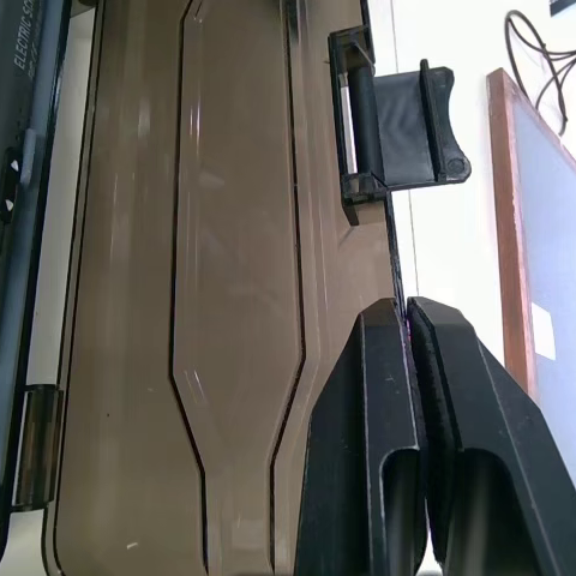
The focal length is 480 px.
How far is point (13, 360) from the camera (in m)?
0.137
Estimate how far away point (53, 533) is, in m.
0.137
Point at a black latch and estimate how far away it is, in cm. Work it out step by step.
Location: (405, 144)
Opposite edges: (336, 129), (448, 108)
Size in the image = √((448 - 336)² + (129 - 108)²) = 114 px
True size ≈ 2.9 cm
Depth = focal length · true size / size in the image = 480 · 2.9 / 114 = 12.2 cm
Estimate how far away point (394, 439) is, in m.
0.060
